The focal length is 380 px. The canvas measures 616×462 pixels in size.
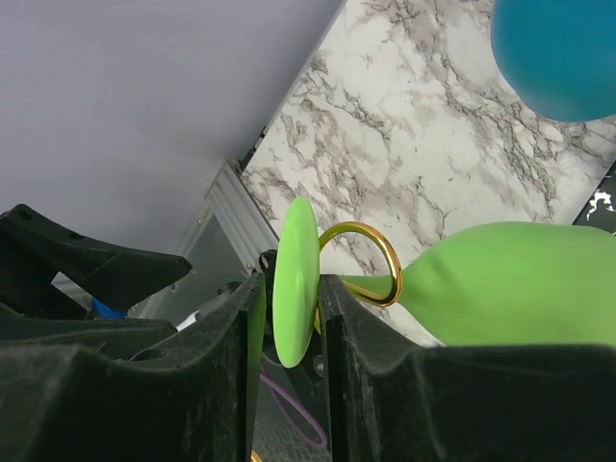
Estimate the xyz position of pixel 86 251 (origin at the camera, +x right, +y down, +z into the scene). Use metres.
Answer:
(-0.151, 0.013, 0.253)

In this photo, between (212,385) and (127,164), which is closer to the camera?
(212,385)

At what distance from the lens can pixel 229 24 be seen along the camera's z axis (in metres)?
0.48

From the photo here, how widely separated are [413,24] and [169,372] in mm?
485

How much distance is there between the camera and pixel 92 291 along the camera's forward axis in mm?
268

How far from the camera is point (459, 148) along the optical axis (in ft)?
1.31

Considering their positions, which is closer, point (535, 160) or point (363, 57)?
point (535, 160)

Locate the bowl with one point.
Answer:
(510, 280)

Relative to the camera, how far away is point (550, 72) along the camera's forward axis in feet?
0.61

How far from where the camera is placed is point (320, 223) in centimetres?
53.0

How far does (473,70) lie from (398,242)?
199mm

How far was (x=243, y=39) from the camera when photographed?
0.51m

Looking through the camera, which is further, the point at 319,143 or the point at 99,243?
the point at 319,143

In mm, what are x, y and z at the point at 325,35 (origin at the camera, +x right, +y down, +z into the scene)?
(22, -277, 527)

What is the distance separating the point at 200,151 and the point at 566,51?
0.54 meters

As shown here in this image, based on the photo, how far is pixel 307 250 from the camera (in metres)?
0.16

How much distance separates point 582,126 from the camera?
32.9cm
